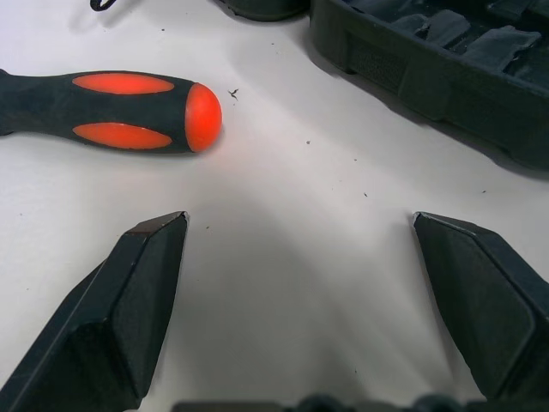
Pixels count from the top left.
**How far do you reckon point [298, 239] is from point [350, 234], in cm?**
1.7 cm

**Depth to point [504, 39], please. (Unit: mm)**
121 mm

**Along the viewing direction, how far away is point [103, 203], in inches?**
4.2 in

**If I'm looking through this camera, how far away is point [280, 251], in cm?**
10.0 cm

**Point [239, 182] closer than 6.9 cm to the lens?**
no

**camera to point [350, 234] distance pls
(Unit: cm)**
10.5 cm

